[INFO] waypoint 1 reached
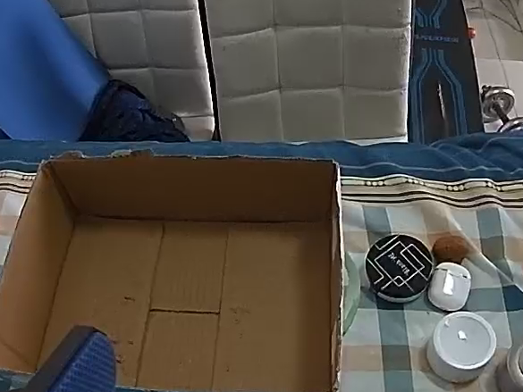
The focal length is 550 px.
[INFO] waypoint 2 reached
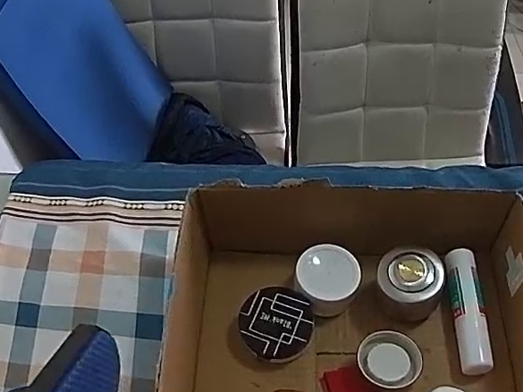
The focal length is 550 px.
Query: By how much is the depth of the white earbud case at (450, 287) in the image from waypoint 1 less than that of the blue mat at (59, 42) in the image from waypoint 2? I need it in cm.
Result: 18.7 centimeters
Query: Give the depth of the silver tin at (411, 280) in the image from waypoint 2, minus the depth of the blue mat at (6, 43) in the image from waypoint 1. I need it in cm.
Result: -32.4 centimeters
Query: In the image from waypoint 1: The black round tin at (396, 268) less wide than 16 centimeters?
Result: yes
